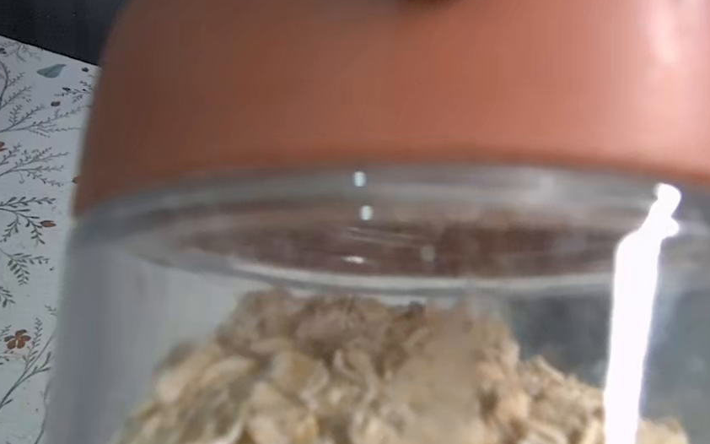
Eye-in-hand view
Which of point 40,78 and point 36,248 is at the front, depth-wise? Point 36,248.
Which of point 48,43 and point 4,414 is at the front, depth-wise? Point 4,414.
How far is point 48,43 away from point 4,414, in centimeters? 45.5 cm.
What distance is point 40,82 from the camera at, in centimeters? 62.6 cm.
